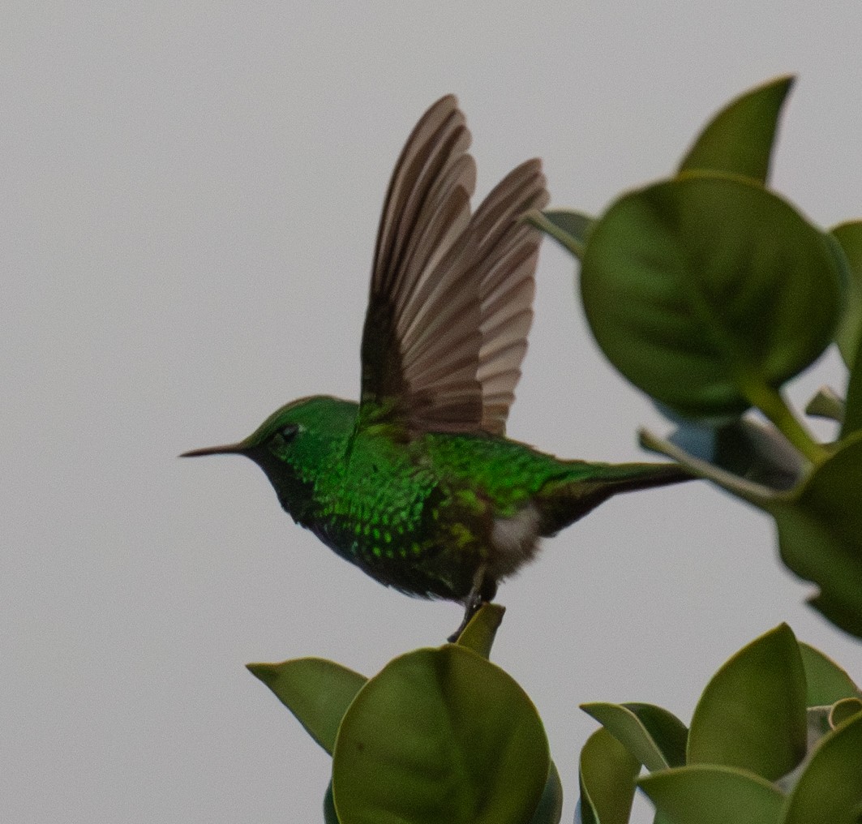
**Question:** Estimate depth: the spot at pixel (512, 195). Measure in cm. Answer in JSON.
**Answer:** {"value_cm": 34.4}

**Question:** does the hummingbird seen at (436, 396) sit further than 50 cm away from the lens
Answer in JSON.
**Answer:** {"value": false}

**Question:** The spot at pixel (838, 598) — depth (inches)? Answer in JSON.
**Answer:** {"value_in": 7.7}

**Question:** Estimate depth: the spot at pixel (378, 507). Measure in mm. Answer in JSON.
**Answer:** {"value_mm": 331}

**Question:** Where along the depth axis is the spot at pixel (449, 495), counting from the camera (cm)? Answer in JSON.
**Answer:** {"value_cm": 33.4}

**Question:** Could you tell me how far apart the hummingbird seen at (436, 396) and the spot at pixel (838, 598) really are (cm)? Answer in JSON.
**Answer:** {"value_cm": 14.8}

